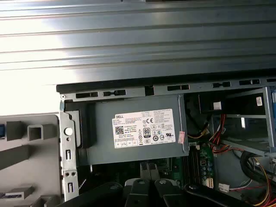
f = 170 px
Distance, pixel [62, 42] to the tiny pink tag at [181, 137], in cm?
Roughly 33.2 cm in a straight line.
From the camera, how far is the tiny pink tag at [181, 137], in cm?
21.6 cm, roughly.
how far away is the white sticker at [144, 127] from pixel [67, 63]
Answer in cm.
About 26.0 cm, straight-line.
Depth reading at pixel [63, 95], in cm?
Estimated at 20.5 cm.
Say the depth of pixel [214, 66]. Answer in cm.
Pixel [214, 66] sits about 38.6 cm away.
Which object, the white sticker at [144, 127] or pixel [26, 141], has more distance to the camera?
Pixel [26, 141], I'd say.
